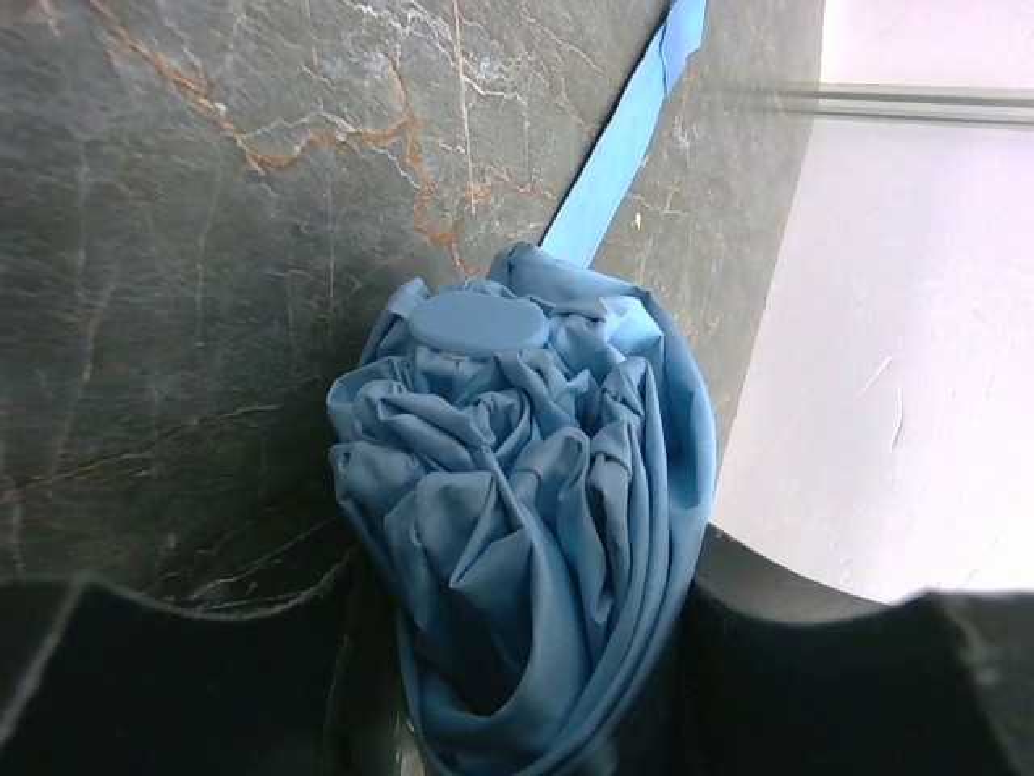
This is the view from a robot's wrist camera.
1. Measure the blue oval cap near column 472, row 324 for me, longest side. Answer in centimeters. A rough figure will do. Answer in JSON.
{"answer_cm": 2}
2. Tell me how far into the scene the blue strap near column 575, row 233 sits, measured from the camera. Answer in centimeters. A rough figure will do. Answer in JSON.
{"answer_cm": 20}
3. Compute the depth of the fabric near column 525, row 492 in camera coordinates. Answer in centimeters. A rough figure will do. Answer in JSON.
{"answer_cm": 9}
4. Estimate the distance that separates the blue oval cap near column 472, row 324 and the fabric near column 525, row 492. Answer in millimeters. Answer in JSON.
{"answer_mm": 30}
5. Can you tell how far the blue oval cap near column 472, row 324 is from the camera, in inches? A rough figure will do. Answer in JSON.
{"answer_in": 4}
